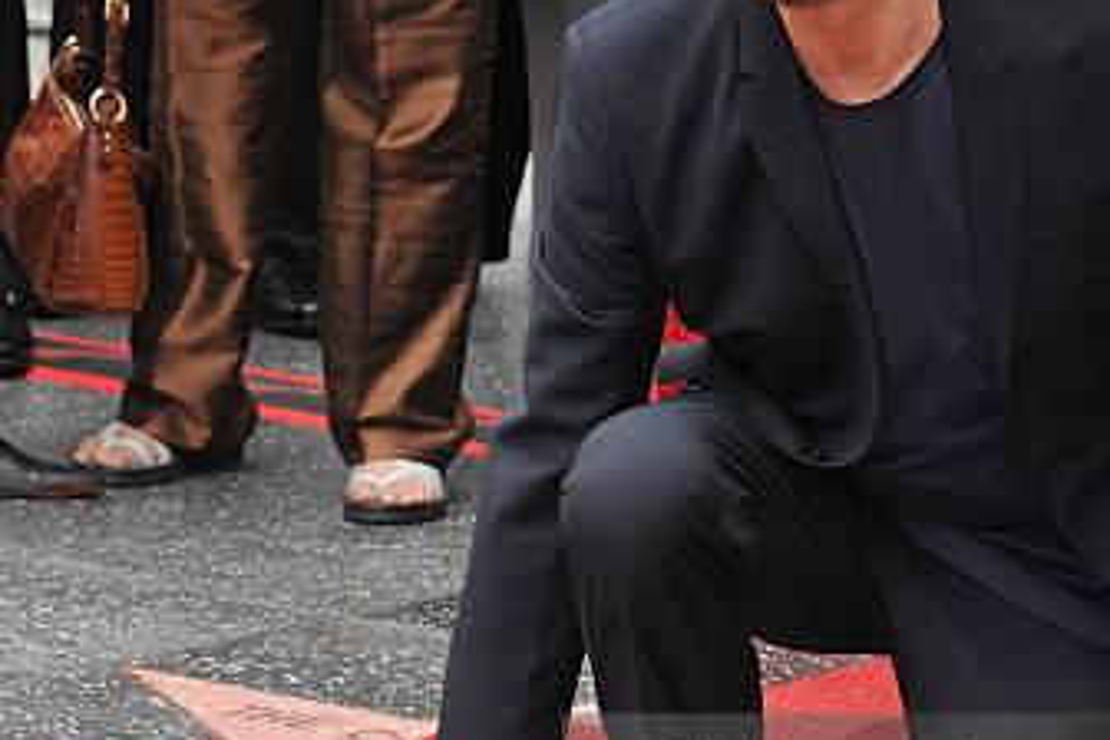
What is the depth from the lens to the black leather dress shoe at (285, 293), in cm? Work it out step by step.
Opposite edges: (287, 246), (287, 338)
True size parallel to the image plane ≈ 13.8 cm
Size in pixels = 338 - 246 = 92 px
Focal length ≈ 4080 px
Distance from the camera = focal length × true size / size in pixels = 4080 × 13.8 / 92 = 612.0 cm
